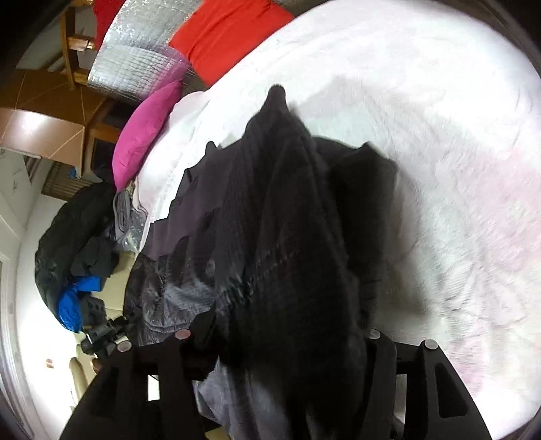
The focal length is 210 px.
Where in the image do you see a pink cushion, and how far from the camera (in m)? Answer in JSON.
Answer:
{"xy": [145, 135], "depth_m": 0.473}

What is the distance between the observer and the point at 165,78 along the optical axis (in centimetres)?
63.1

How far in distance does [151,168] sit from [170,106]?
0.740 ft

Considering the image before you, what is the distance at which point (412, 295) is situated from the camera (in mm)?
104

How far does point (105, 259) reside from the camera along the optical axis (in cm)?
63.0

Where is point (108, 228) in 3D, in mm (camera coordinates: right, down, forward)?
(-719, -42, 687)

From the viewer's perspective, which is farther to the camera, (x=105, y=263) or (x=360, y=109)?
(x=105, y=263)

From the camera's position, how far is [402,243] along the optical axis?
116 millimetres

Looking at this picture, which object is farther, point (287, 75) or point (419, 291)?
point (287, 75)

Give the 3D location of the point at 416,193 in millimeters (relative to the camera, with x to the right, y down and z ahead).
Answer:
(95, -30, 113)

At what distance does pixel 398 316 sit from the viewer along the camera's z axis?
10.7cm

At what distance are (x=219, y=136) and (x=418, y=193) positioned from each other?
1.099 ft

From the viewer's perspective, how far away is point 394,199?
125 millimetres

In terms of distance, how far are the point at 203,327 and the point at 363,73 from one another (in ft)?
0.843

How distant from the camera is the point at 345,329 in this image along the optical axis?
0.070 m

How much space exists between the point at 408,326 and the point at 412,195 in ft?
0.278

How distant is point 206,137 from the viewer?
38.2cm

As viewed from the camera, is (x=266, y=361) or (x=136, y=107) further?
(x=136, y=107)
